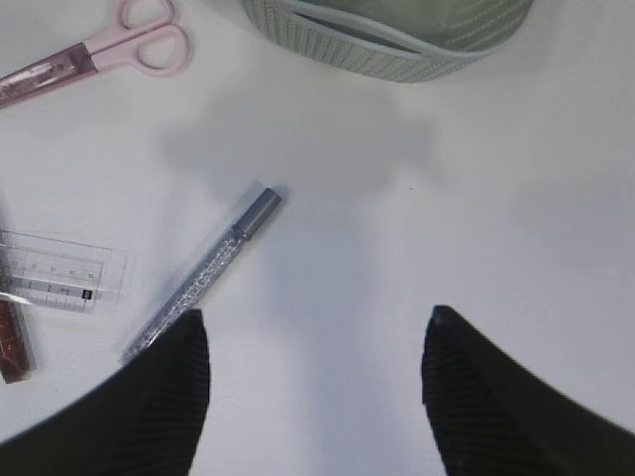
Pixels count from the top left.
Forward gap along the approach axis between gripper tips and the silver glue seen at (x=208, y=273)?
Moving straight along its axis, the tool tip reaches the level of the silver glue seen at (x=208, y=273) after 0.145 m.
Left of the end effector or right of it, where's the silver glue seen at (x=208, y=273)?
The lateral correction needed for the silver glue seen at (x=208, y=273) is to the left.
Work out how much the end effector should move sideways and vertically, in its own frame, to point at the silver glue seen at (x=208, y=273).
In the end effector's frame, pointing the fingers straight at the silver glue seen at (x=208, y=273) calls for a shift of 0.058 m left and 0.071 m down.
